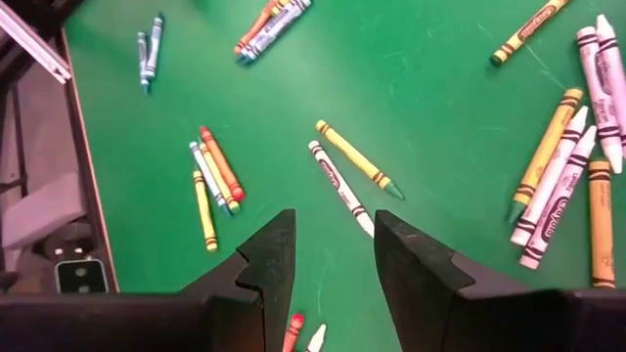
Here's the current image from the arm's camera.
Comparing the yellow crayon located at (x=375, y=174) and the yellow-orange crayon located at (x=572, y=96), the object at the greater distance from the gripper's fingertips is the yellow-orange crayon.
the yellow-orange crayon located at (x=572, y=96) is the destination; in depth from the camera, the red-orange crayon located at (x=231, y=181) goes closer
Vertical direction of the yellow-orange crayon located at (x=572, y=96) from the red-orange crayon located at (x=231, y=181) in the frame: up
